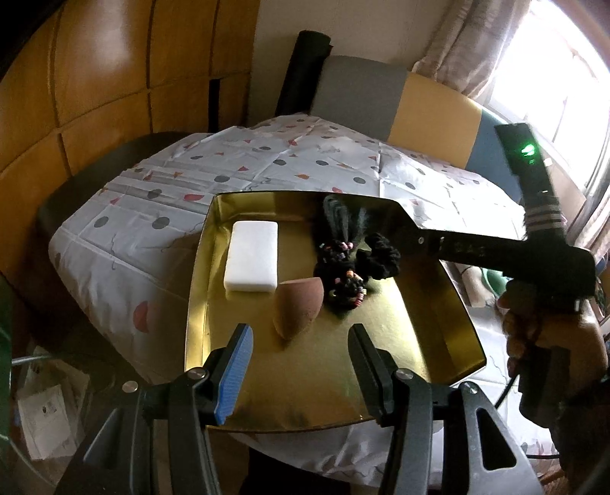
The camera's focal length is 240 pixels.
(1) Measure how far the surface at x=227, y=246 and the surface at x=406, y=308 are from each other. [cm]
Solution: About 24.3 centimetres
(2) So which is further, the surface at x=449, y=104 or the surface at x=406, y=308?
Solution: The surface at x=449, y=104
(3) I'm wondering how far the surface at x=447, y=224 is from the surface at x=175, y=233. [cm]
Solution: About 52.2 centimetres
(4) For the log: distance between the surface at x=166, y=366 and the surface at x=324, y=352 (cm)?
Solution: About 16.0 centimetres
